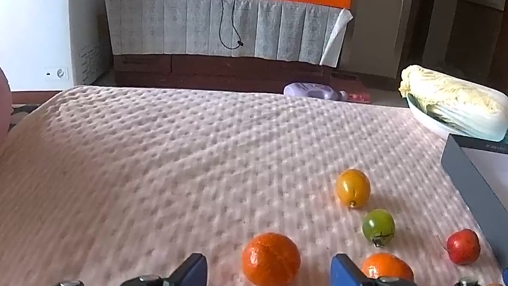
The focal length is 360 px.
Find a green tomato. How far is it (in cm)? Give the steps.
Location: (378, 226)
Opposite edges: (367, 214), (391, 239)
Size in pixels = sqrt((391 - 367)^2 + (239 - 214)^2) = 35 px
Actual size: about 2.9 cm
Distance = focal length * actual size / size in pixels = 360 * 2.9 / 35 = 29.8 cm
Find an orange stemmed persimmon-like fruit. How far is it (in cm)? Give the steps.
Location: (271, 254)
Opposite edges: (245, 248), (296, 273)
Size in pixels = sqrt((296 - 245)^2 + (273 - 248)^2) = 57 px
Actual size: about 3.9 cm
Distance = focal length * actual size / size in pixels = 360 * 3.9 / 57 = 24.6 cm
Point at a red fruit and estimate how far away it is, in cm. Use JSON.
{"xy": [463, 246], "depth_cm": 26.3}
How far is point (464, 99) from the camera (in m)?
0.48
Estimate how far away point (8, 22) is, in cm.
129.4
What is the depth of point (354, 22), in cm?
198.6
